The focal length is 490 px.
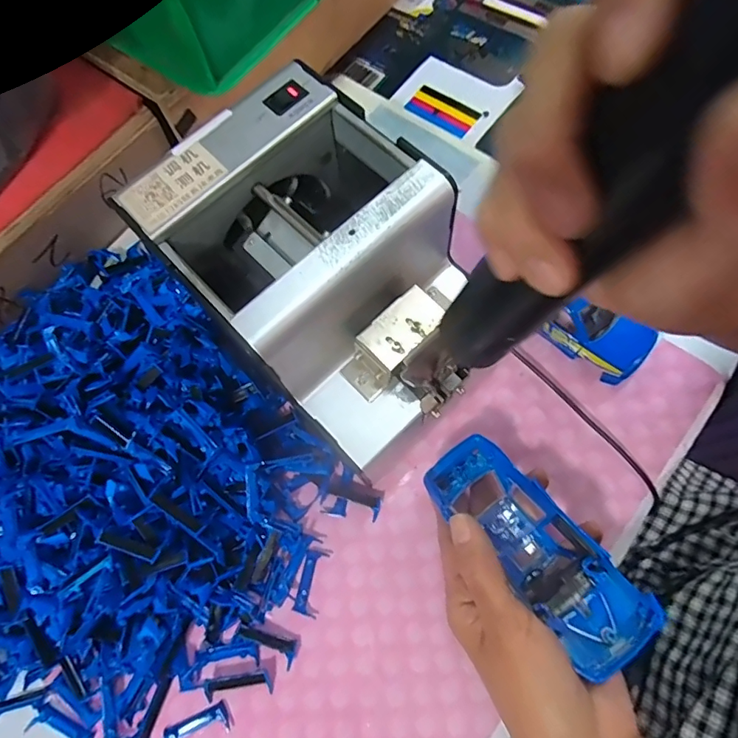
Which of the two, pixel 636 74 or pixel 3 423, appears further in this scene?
pixel 3 423

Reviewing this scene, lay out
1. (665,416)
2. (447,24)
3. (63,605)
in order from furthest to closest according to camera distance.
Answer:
(447,24) > (665,416) > (63,605)

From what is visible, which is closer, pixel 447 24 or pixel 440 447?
pixel 440 447

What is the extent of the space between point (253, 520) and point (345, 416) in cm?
8.6

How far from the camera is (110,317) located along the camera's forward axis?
1.134 feet

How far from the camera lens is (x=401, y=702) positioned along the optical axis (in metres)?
0.289

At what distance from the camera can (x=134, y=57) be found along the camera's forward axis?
0.333 meters

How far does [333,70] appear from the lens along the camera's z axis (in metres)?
0.450

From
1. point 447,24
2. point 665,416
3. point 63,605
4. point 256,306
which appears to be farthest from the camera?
point 447,24

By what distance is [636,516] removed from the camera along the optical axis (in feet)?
1.035

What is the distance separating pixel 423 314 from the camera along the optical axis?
0.253 meters

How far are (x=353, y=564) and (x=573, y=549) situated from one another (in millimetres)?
132

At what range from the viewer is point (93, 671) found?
0.295 metres

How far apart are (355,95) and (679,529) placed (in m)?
0.469

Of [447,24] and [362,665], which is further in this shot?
[447,24]

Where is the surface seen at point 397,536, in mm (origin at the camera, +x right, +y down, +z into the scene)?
(18, 109, 319)

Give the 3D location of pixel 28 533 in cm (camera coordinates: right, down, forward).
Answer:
(-19.6, 9.5, 28.4)

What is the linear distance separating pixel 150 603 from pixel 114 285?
21.9 cm

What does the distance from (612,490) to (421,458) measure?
12.5cm

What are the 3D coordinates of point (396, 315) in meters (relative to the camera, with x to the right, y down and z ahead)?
(0.014, -0.028, 0.255)

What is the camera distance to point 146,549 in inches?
11.23

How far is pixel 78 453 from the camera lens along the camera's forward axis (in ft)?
0.957

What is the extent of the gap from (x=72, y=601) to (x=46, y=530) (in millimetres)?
43
